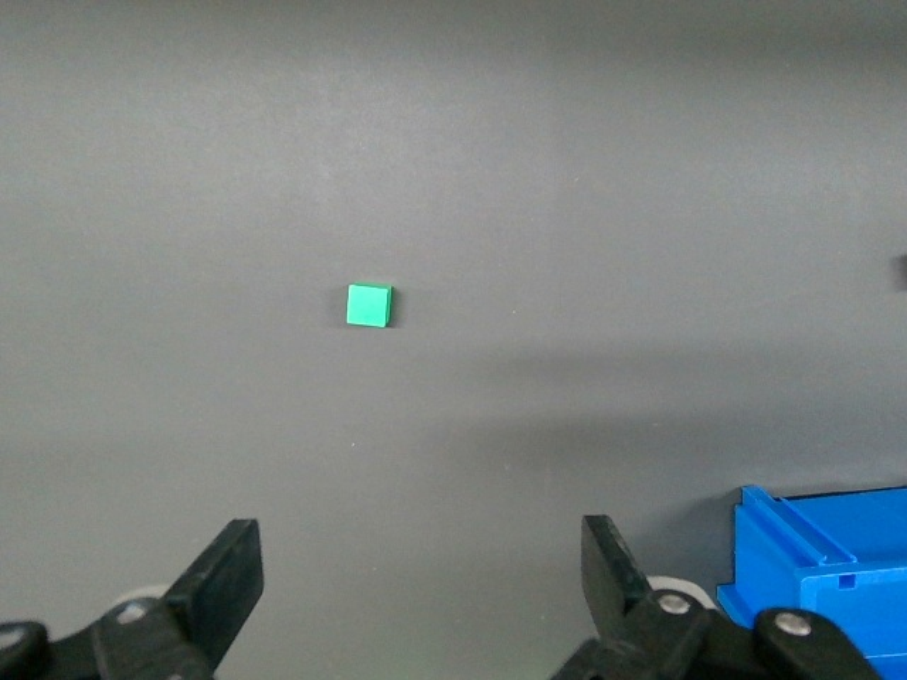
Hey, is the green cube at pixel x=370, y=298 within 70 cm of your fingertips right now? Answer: Yes.
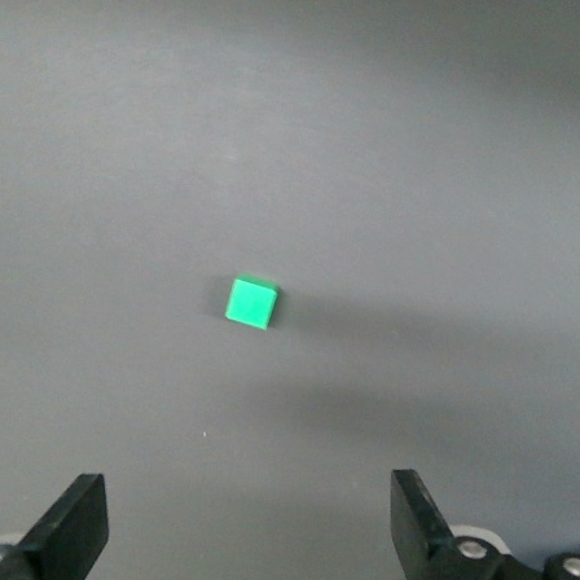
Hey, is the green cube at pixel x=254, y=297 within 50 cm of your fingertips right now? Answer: Yes.
